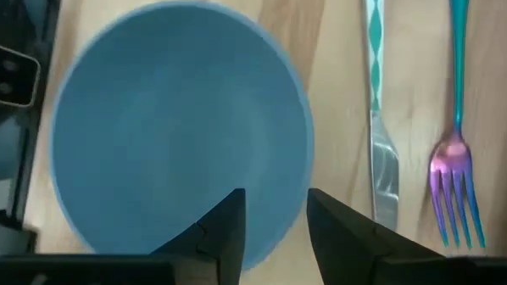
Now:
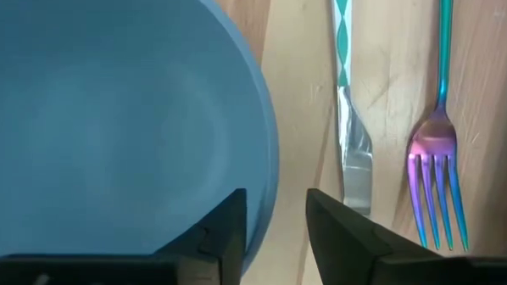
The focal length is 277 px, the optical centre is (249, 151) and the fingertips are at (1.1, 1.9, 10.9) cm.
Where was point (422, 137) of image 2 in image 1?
[441, 155]
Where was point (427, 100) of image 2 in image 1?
[445, 124]
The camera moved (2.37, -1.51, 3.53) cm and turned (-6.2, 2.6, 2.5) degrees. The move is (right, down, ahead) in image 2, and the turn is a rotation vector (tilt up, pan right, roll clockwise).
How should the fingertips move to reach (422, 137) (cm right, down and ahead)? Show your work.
In image 1: (441, 155)
Lens distortion: small
Without the rotation = (441, 155) rotated by (6.2, -2.6, -2.5) degrees = (423, 117)
Disparity in y = 117 - 137 = -20 px
Pixels from centre = 117 - 151 = -34 px
Depth = (focal length × move down - pixels from centre × move ahead) / disparity = (277 × (-1.51) - (-34) × 3.53) / (-20) = (-418.27 - (-120.02)) / (-20) = -298.25 / (-20) = 14.9 cm
Right of the camera = (x - centre x) × depth / focal length = (422 - 249) × 14.9 / 277 = 9.3 cm
Down from the camera = (y - centre y) × depth / focal length = (137 - 151) × 14.9 / 277 = -0.8 cm
From the fingertips = (right, down, depth) - fingertips = (9.3, -0.8, 14.9) - (1.1, 1.9, 10.9) = (8.2, -2.7, 4.0) cm
Would closing now pinch that exact spot? no
